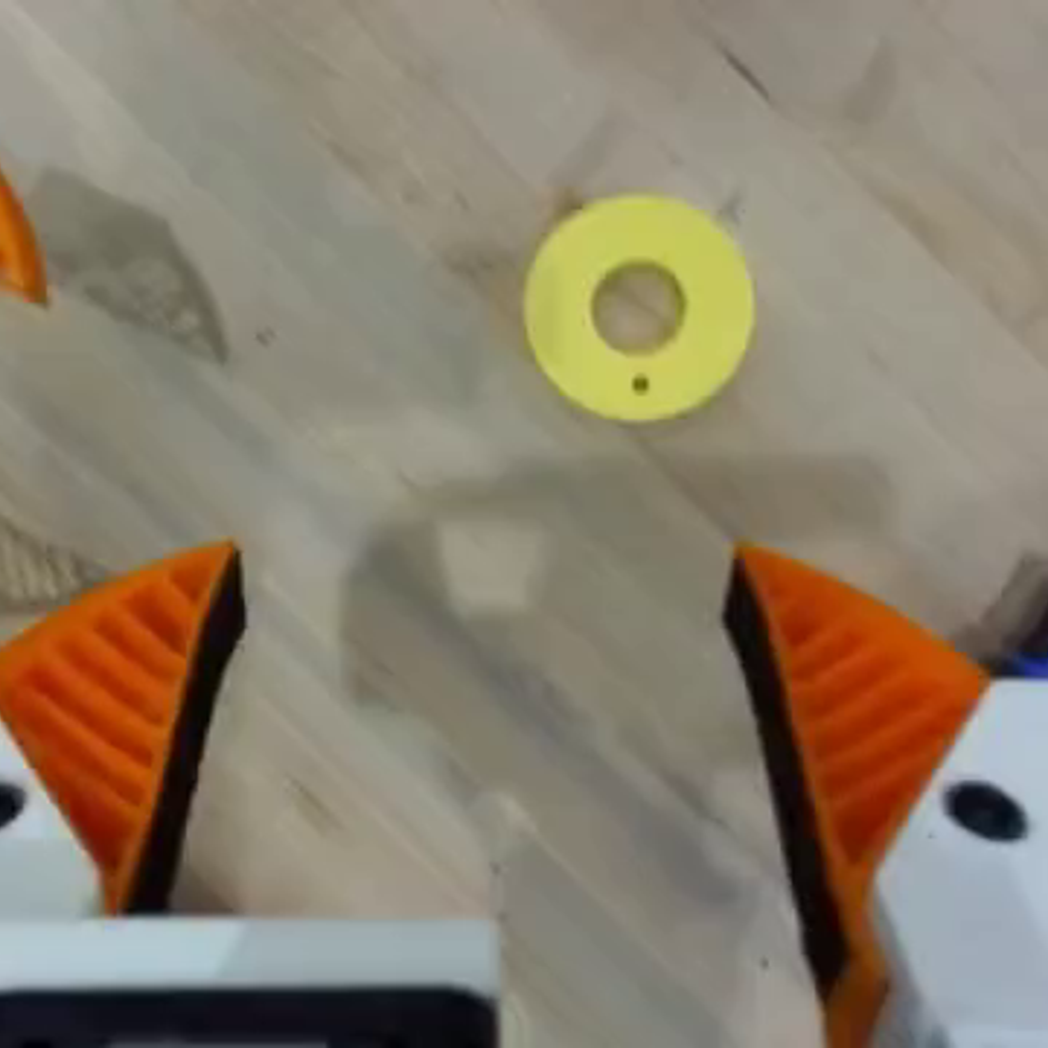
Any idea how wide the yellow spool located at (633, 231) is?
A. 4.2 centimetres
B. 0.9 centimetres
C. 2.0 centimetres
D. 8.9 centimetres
D.
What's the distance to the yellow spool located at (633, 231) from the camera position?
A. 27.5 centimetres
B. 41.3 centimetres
B.
